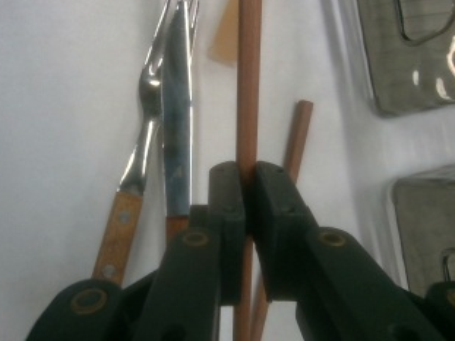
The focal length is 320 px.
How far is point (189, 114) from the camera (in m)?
0.16
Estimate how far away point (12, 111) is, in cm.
15.6
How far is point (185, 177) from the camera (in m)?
0.16
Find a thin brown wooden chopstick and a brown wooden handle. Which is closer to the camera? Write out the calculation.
Thin brown wooden chopstick: pixel (303, 111), depth: about 18.1 cm
Brown wooden handle: pixel (111, 262), depth: about 15.0 cm
Depths: 15.0 < 18.1
Answer: brown wooden handle
